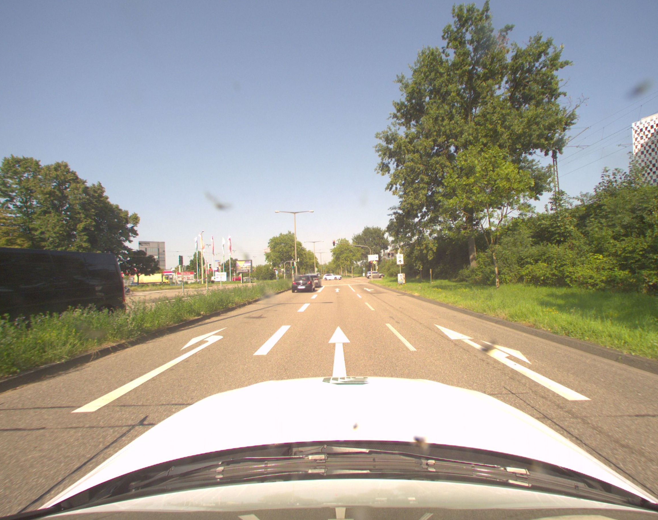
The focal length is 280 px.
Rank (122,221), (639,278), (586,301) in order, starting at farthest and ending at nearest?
1. (122,221)
2. (639,278)
3. (586,301)

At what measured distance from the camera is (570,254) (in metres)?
13.0

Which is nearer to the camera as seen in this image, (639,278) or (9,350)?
(9,350)

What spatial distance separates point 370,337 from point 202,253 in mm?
65405

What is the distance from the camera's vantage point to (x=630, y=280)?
962 centimetres

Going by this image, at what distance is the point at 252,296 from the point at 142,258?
205ft

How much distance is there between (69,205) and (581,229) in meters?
68.5

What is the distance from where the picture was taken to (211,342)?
6.48 metres

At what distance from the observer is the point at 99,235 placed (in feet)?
181

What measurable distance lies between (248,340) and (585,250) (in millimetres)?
15889

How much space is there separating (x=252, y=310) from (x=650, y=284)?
1491 cm

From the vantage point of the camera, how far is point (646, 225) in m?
11.7

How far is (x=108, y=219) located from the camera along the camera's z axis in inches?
2172

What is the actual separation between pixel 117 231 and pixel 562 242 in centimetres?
7467

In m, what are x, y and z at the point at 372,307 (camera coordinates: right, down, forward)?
(1.98, 2.11, 12.26)

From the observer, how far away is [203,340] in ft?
21.8

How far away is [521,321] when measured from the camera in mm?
6973

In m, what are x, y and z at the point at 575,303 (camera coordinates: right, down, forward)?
(8.34, 1.45, 8.91)

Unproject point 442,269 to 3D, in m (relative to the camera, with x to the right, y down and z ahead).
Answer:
(12.29, 1.04, 29.18)

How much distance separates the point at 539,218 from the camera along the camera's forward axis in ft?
64.7

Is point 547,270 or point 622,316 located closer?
point 622,316

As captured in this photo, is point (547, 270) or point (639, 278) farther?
point (547, 270)

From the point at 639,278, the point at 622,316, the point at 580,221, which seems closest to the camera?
the point at 622,316
